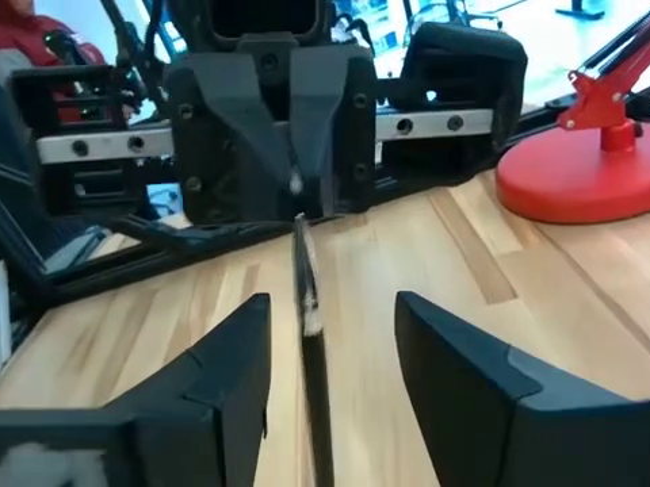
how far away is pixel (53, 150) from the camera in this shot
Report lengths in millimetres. 151 mm
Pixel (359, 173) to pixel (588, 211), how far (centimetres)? 28.0 cm
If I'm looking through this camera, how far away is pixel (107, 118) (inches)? 6.3 in
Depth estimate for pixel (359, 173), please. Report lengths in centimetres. 15.7 cm
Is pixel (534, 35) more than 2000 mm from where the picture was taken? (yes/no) yes
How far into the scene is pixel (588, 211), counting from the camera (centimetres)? 35.8 cm
